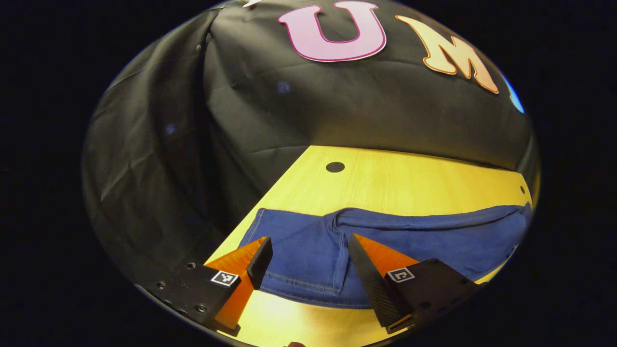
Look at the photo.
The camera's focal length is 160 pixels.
point (203, 124) camera range:
0.553 m.
depth reading for point (227, 187):
0.710 m.
point (420, 128) distance from point (227, 187):
0.833 m.
